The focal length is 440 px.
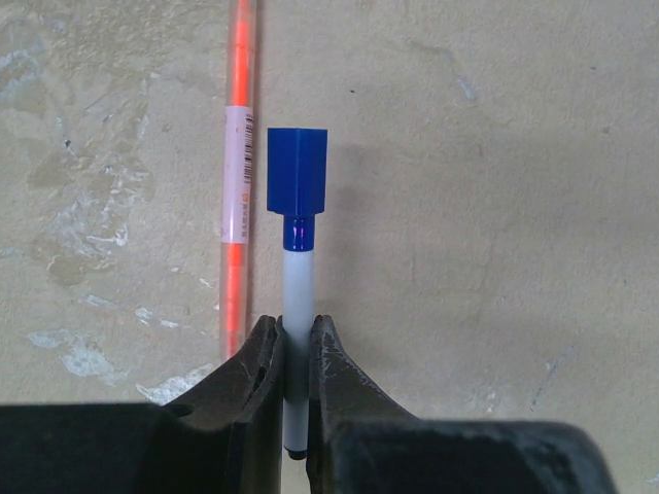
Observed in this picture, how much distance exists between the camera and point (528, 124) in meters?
0.162

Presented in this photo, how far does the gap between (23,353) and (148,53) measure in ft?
0.414

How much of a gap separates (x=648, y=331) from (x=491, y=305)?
61 millimetres

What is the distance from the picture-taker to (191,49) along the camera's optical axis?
16.2 cm

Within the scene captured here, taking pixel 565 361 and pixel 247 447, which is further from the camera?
pixel 565 361

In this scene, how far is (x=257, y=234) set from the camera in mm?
167

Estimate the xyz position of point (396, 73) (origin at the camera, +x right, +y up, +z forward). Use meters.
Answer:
(0.024, 0.063, 0.162)

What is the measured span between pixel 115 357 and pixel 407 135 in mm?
140

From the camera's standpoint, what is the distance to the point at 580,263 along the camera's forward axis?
0.544ft

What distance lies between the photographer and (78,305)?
170mm

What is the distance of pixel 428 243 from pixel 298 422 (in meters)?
0.080

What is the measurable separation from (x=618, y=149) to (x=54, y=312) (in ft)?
0.729

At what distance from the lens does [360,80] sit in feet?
0.532

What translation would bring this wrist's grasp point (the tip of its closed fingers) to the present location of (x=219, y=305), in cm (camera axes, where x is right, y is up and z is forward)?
(-3.3, 0.3, 2.1)

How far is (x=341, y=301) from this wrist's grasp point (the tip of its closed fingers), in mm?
25

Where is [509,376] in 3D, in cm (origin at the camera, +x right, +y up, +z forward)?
(6.9, -5.0, 16.9)

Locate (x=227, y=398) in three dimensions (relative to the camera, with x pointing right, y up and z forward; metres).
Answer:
(-0.018, -0.027, 0.079)

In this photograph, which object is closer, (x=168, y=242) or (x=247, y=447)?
(x=247, y=447)

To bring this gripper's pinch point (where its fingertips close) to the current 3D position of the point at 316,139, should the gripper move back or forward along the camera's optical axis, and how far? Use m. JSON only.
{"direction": "back", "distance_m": 0.033}

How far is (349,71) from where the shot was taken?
162 millimetres

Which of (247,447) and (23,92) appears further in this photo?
(23,92)

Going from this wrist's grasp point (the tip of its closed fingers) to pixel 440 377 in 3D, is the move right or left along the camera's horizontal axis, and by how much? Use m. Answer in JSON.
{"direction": "right", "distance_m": 0.051}

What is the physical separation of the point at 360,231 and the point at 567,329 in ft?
0.286

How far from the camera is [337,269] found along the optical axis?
0.549ft

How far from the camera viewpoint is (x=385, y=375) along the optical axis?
17.0 centimetres
